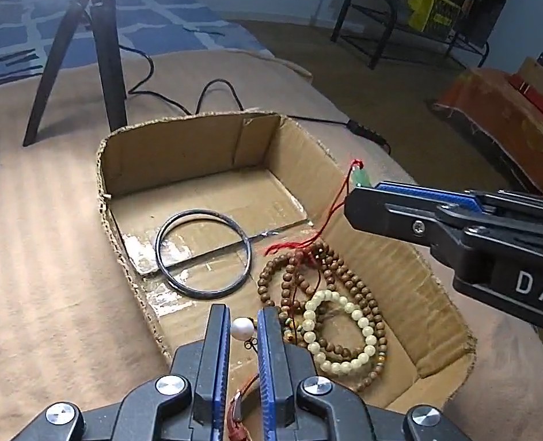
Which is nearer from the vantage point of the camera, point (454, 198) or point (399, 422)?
point (399, 422)

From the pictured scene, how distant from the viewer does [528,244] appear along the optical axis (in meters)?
0.073

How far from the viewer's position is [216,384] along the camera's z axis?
80mm

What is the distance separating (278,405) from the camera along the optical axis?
7.5cm

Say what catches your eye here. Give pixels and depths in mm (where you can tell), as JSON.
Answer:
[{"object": "dark bangle", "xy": [204, 254]}, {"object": "red-strapped watch", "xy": [242, 430], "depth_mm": 163}, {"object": "white pearl", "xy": [242, 329]}, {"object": "open cardboard box", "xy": [423, 266], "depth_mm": 234}, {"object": "ring-light tripod", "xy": [109, 53]}, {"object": "red cord", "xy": [336, 202]}]

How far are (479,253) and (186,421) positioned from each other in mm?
82

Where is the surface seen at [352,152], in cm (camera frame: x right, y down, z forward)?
(9.8, -8.1, 41.7)

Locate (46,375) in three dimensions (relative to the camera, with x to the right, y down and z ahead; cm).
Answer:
(-13.4, 9.4, 16.8)

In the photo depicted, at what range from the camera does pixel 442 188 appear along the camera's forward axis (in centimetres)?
110.4

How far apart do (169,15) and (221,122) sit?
530 millimetres

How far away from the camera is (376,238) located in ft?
0.860

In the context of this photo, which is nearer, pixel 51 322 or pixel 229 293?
pixel 51 322

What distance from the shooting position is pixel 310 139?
0.962 ft

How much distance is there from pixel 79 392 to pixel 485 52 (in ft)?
10.743

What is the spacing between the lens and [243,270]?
0.258 meters

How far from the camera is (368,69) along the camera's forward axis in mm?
1644

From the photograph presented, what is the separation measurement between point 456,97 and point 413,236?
160.5 cm

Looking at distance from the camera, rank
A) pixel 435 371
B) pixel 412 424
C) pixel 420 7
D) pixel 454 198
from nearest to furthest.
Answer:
pixel 412 424
pixel 454 198
pixel 435 371
pixel 420 7
